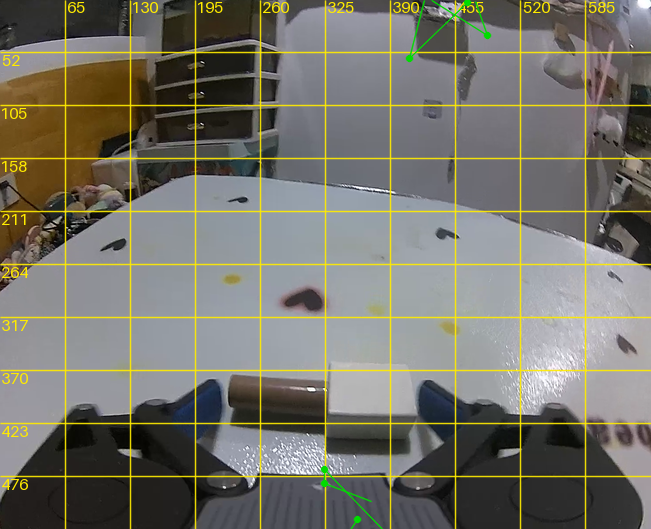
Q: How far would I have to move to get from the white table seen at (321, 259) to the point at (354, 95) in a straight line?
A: 80.1 cm.
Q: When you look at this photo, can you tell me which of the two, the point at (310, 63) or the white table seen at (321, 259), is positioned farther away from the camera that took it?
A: The point at (310, 63).
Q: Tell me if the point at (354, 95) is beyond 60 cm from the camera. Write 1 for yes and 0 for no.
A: 1
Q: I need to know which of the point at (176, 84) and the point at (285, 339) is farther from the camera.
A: The point at (176, 84).
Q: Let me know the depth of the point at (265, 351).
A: 18.1 cm.
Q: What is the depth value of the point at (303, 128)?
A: 97.3 cm.
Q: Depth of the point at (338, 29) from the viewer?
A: 79.2 cm.
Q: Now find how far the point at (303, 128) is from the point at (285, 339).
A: 91.7 cm.
